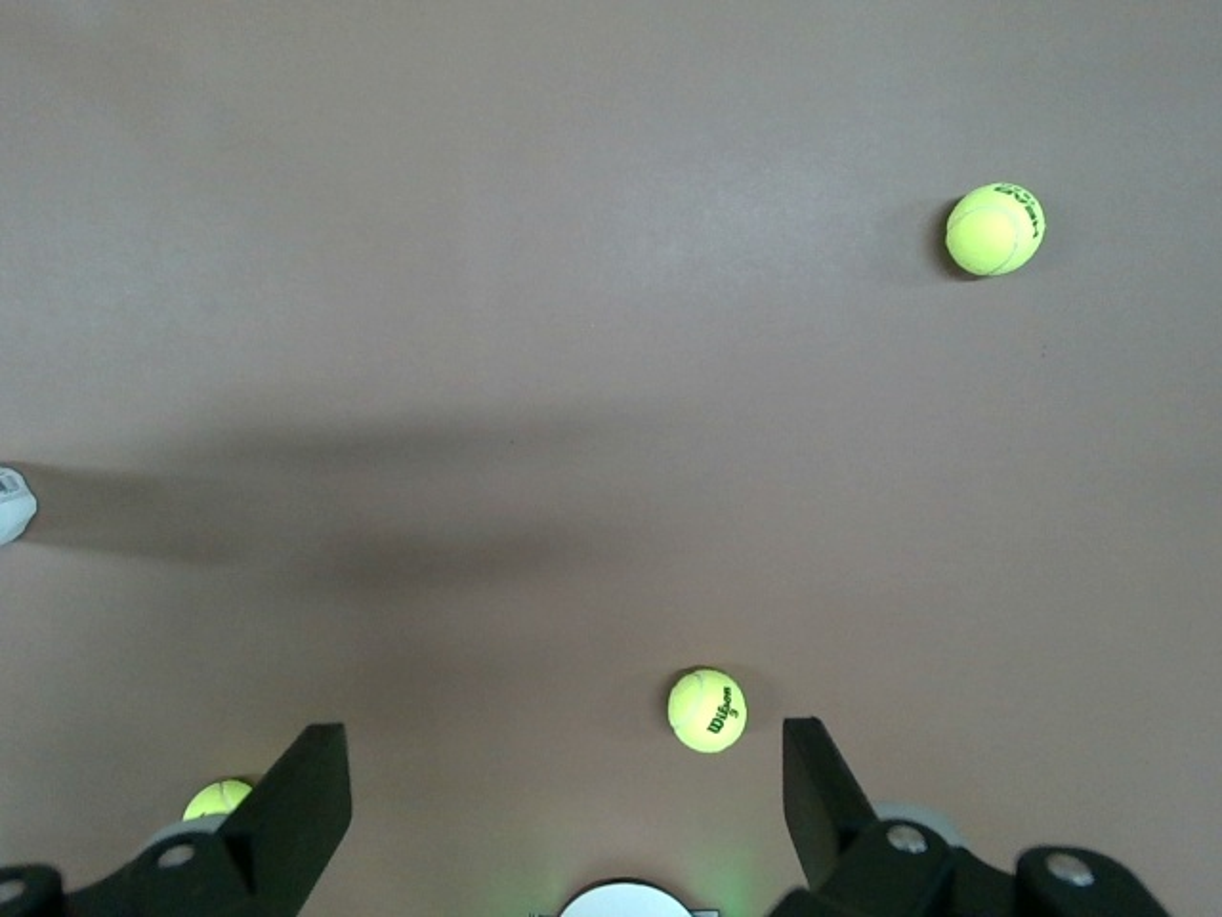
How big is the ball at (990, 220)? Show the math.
Actual span ≈ 6.5 cm
Edges: (975, 189), (1014, 268)
Span in pixels = √((1014 - 975)² + (268 - 189)²) = 88 px
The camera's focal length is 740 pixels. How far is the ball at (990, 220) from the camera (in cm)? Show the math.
Distance = focal length × actual span / span in pixels = 740 × 6.5 / 88 = 54.7 cm
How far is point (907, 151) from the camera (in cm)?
57.3
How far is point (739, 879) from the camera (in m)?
0.722
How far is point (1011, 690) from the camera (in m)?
0.670
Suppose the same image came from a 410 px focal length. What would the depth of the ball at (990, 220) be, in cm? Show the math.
Distance = focal length × actual span / span in pixels = 410 × 6.5 / 88 = 30.3 cm
